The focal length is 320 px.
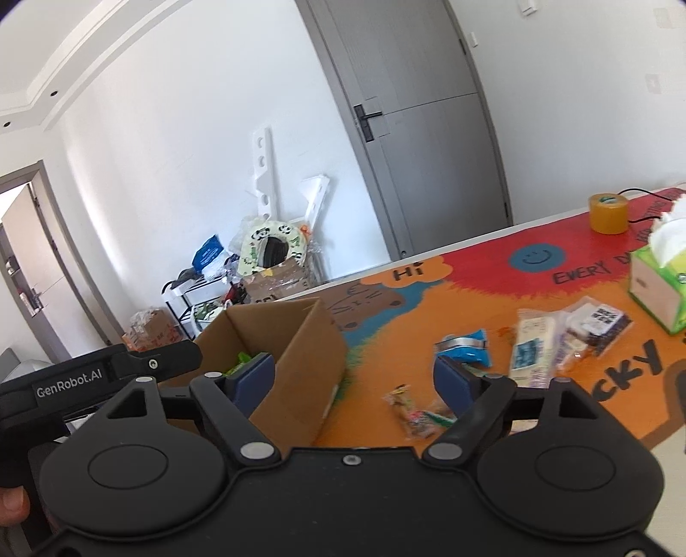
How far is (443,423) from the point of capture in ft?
0.837

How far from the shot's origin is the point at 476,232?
198.5 cm

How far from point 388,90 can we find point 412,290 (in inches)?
62.71

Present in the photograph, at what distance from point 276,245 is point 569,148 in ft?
5.093

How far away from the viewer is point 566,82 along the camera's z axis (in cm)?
78.2

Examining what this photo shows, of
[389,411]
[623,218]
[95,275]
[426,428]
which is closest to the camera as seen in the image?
[426,428]

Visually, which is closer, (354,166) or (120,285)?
(354,166)

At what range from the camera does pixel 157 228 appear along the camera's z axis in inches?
79.74

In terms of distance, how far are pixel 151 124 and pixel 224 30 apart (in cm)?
79.5

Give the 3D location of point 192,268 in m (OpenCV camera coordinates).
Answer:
(-1.187, -0.111, 2.162)

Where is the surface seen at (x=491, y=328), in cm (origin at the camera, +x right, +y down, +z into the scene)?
(16.4, 5.4, 35.3)

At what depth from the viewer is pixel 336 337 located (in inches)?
13.60

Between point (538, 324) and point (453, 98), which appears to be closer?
point (538, 324)

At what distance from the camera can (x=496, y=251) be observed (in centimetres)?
49.9

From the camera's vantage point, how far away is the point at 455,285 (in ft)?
1.508

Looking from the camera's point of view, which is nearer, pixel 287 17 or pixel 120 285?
pixel 287 17

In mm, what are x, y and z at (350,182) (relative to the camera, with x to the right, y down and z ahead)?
(-12, -605, 1870)

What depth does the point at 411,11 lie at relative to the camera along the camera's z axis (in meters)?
1.363

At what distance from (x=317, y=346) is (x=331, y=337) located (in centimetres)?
3.0

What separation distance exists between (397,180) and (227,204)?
1.099 metres

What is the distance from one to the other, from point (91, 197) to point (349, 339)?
2703mm

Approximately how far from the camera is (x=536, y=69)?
0.923m

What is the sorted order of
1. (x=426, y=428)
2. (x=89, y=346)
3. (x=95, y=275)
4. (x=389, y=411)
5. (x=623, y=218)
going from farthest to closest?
(x=89, y=346)
(x=95, y=275)
(x=623, y=218)
(x=389, y=411)
(x=426, y=428)
